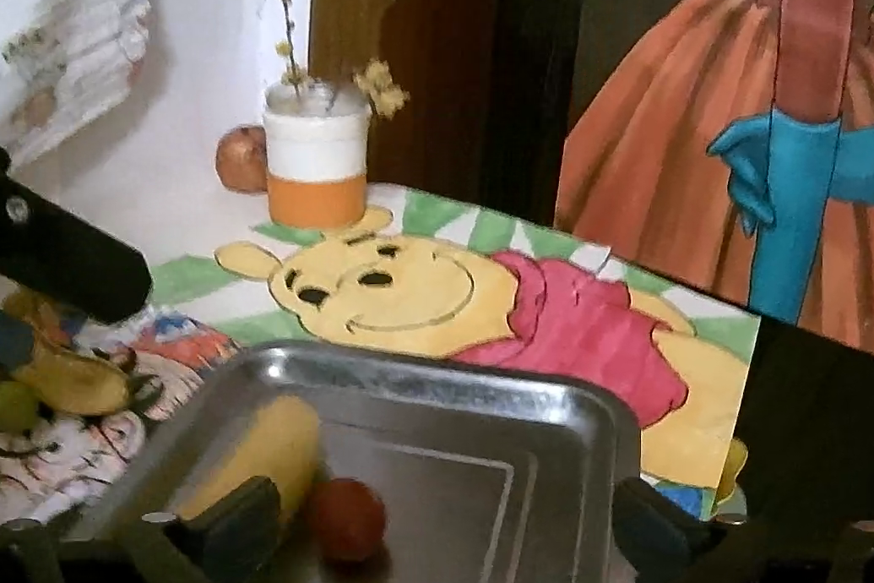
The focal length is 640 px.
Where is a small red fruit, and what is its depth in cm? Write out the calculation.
Position in the image: (347, 518)
Endpoints: (346, 478), (346, 568)
Span in the image = 568 - 478 = 90 px
True span ~ 3.2 cm
Distance = focal length * true span / span in the image = 640 * 3.2 / 90 = 22.8 cm
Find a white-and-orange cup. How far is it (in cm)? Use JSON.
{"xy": [317, 159], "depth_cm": 43.4}
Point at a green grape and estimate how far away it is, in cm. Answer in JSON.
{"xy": [13, 404], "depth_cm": 24.8}
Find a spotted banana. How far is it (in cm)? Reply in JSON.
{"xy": [77, 383], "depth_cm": 25.8}
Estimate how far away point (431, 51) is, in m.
0.55
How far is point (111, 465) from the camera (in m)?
0.25
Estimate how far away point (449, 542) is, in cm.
22.7
